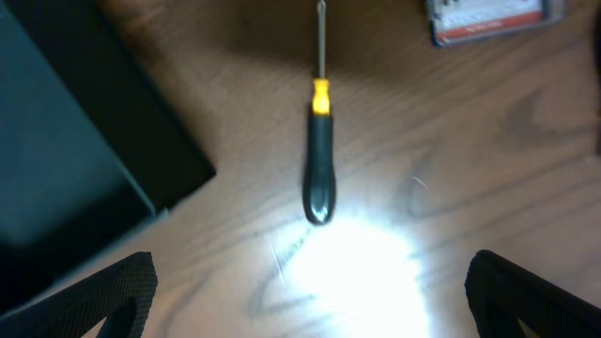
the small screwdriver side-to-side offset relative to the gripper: 15 mm to the right
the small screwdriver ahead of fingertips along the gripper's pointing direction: 113 mm
